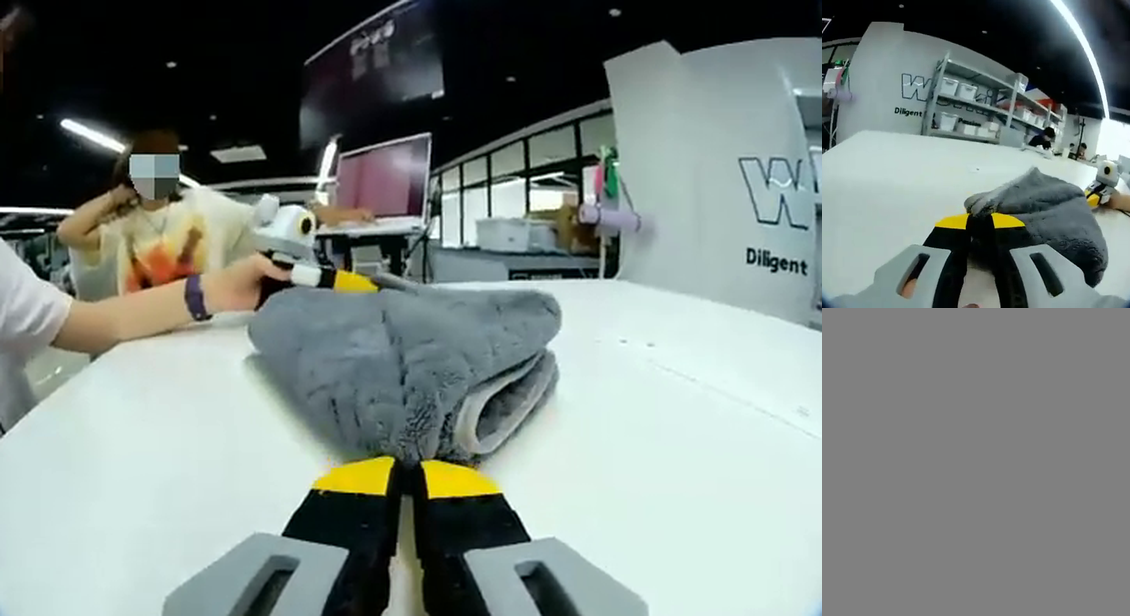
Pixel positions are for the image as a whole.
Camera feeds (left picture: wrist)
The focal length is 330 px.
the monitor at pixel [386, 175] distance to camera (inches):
33.7
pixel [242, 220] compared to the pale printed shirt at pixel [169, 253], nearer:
pale printed shirt at pixel [169, 253]
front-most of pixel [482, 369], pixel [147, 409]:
pixel [482, 369]
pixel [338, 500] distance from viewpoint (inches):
3.3
